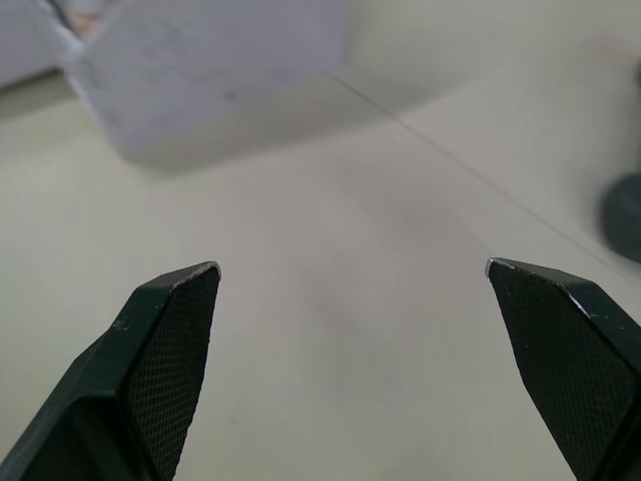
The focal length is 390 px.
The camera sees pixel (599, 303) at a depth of 7 cm.
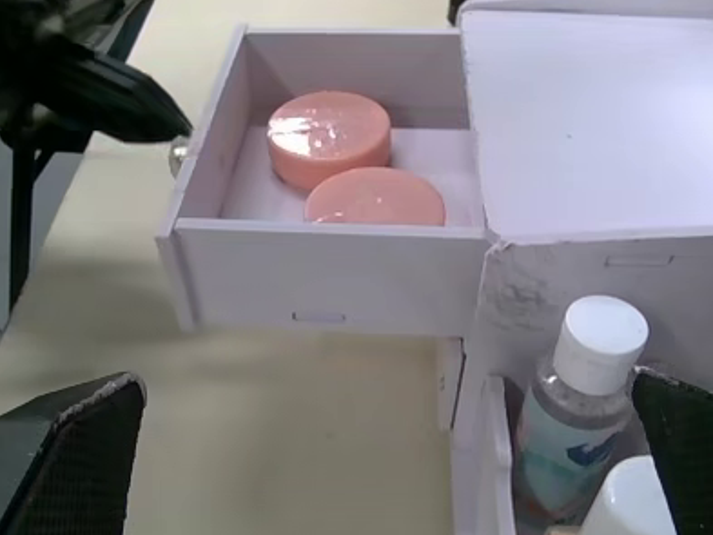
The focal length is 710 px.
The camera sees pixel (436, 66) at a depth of 34 cm.
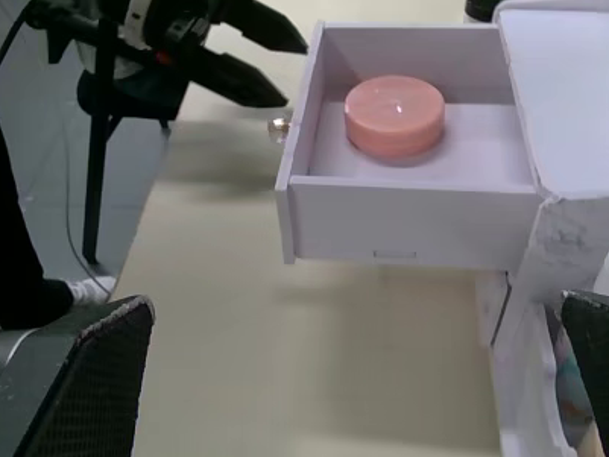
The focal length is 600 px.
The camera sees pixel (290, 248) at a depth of 27 cm.
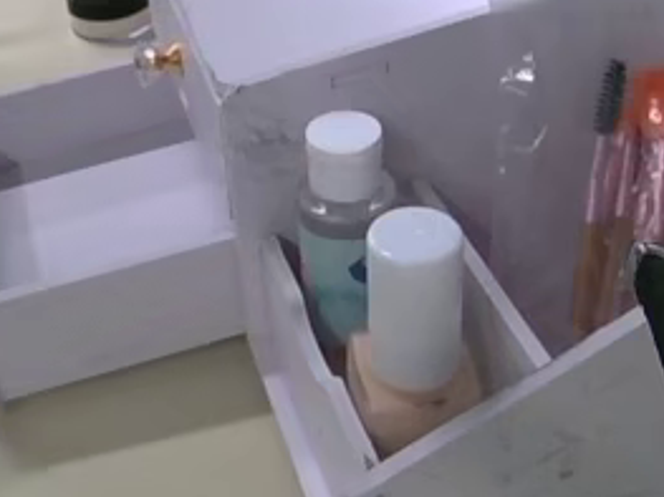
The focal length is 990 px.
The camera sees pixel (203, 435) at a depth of 35 cm.
